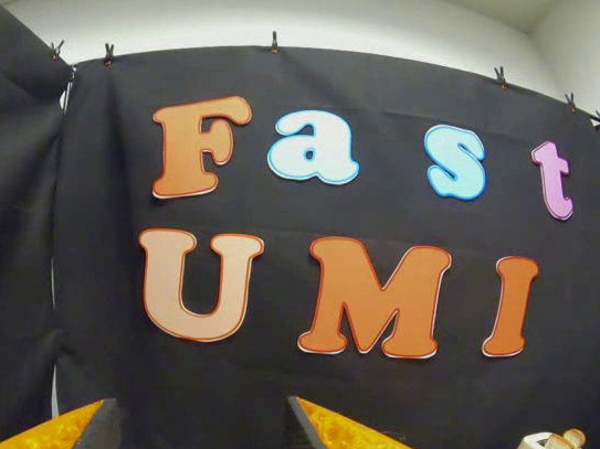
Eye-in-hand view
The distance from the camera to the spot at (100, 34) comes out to 37.9in.
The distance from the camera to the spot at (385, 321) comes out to 31.7in.
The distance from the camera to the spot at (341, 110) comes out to 36.0in.
